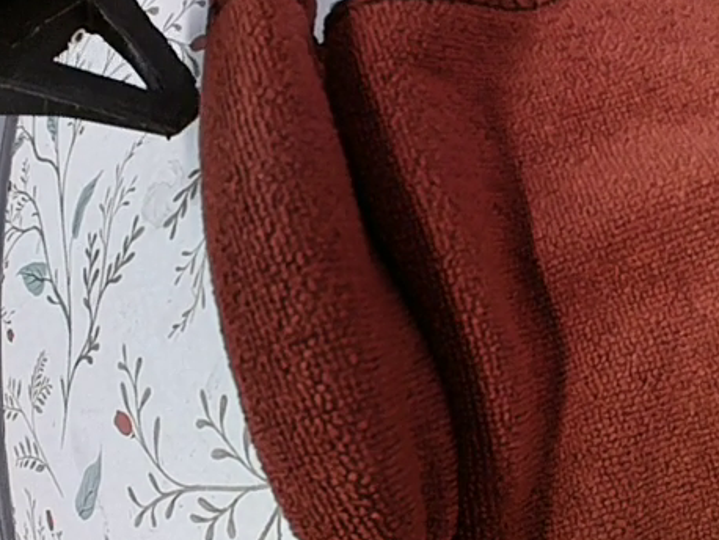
Please identify which of point (429,236) and point (11,206) is nearest the camera.
Point (429,236)
How far from the camera would you say point (24,457) is?
Approx. 18.8 cm
what depth is point (507,310) at
Approx. 8.6 cm
Find the depth of point (22,465).
Approx. 18.8 cm
camera to point (250,288) distance pls
Approx. 7.3 cm
I want to know how far point (641,63) is from the camera.
Approx. 8.7 cm
